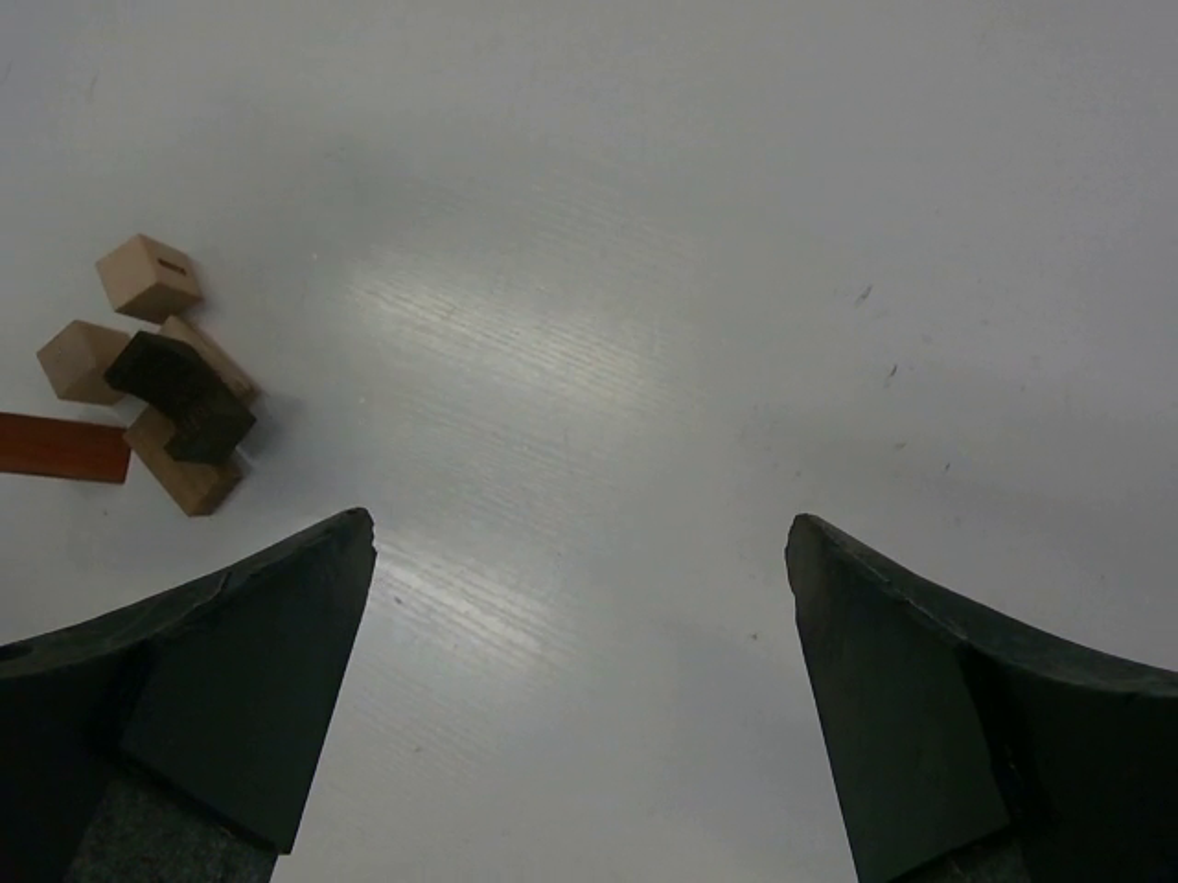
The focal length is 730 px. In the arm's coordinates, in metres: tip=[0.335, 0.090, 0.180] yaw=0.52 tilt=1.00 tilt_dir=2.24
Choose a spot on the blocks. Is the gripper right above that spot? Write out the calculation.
Blocks: pixel (181, 390)
Going straight down, the gripper lands at: (684, 522)
Offset right in the picture: about -0.232 m
Offset up in the picture: about 0.061 m
Picture right, in the arm's axes = (cos(yaw), sin(yaw)) = (cos(0.52), sin(0.52)) = (0.868, 0.497)
Picture up, in the arm's axes = (-sin(yaw), cos(yaw)) = (-0.497, 0.868)
Move = offset right * picture right + offset up * picture up = -0.232 * (0.868, 0.497) + 0.061 * (-0.497, 0.868) = (-0.232, -0.062) m
Target = tip + move = (0.335, 0.090) + (-0.232, -0.062) = (0.103, 0.028) m
Length of the move = sqrt((-0.232)^2 + (-0.062)^2) = 0.240 m
Lined up (within 0.02 m)? 0.240 >= 0.02, so no
